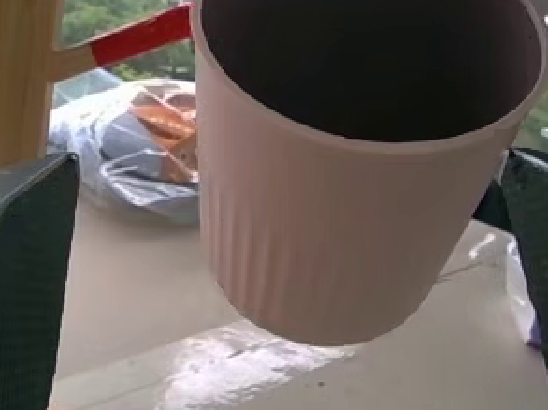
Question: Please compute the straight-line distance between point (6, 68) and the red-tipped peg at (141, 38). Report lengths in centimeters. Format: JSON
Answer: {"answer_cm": 4.0}

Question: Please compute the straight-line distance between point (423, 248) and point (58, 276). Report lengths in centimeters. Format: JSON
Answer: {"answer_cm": 7.9}

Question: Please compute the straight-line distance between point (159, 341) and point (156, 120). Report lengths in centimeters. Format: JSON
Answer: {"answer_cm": 24.2}

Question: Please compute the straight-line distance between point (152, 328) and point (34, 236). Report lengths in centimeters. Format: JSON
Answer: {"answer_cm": 35.9}

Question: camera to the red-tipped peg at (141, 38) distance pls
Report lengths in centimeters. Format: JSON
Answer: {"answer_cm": 21.7}

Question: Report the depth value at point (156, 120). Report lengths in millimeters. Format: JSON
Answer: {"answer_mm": 609}

